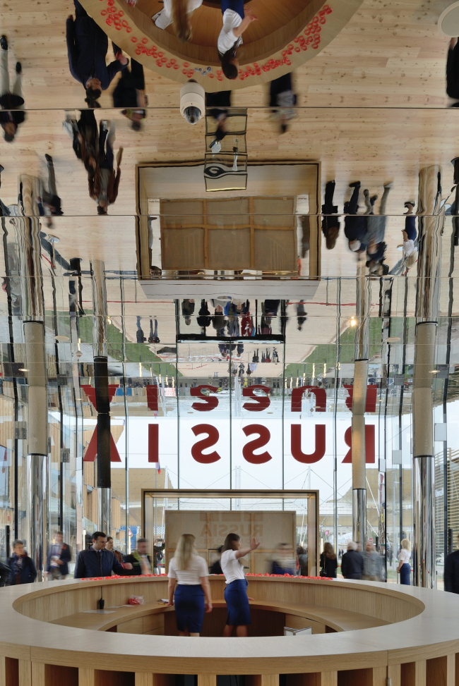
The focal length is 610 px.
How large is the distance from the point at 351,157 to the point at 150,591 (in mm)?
5381

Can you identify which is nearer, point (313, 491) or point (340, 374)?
point (313, 491)

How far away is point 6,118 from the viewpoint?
583 centimetres

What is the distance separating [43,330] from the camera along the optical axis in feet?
39.2

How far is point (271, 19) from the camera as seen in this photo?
414 cm

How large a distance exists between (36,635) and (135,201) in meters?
5.40

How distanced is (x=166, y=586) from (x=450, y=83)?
605 centimetres

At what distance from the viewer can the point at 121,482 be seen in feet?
53.6

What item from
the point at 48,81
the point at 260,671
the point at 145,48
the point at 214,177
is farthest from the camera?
the point at 214,177

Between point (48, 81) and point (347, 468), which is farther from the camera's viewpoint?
point (347, 468)

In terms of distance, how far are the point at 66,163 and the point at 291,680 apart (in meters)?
5.57

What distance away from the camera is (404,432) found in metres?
16.5

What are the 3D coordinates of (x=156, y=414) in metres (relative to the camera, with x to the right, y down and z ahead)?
(-2.00, 1.97, 16.66)

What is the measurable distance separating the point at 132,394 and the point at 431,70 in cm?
1232

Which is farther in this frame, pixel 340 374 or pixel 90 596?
pixel 340 374

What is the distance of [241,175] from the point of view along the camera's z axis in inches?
261

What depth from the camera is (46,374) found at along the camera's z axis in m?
13.2

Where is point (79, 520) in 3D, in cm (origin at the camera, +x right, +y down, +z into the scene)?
(-382, 453, 1552)

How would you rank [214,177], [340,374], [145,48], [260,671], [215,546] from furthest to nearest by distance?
[340,374] → [215,546] → [214,177] → [145,48] → [260,671]

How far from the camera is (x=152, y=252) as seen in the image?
776 centimetres

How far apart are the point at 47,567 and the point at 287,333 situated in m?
7.43

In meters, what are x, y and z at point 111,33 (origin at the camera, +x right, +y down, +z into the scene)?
(-0.84, -2.21, 4.36)

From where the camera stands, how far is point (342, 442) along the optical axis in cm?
1661
